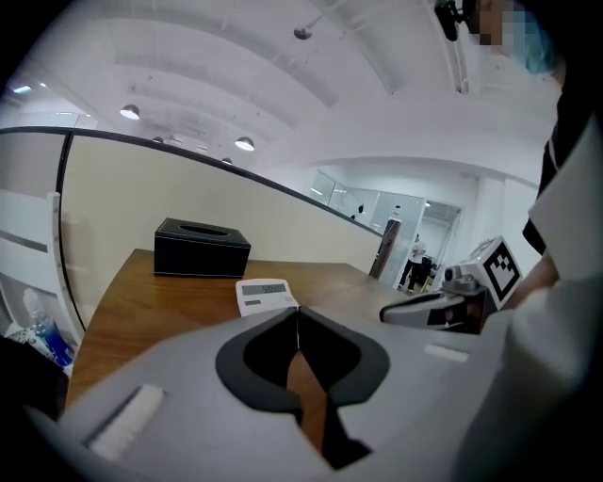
Looking through the camera, the point at (215, 302) is about 0.23 m away.
distance from the point at (288, 201) to the point at (419, 286) is roughly 4.83 m
In this photo, of the point at (419, 286) and the point at (288, 201), the one closer to the camera is the point at (288, 201).
Going straight from the point at (336, 158) to the point at (334, 219) covers 2.47 m.
The Euclidean distance from the point at (215, 302) to the point at (361, 193) measures 4.57 m.
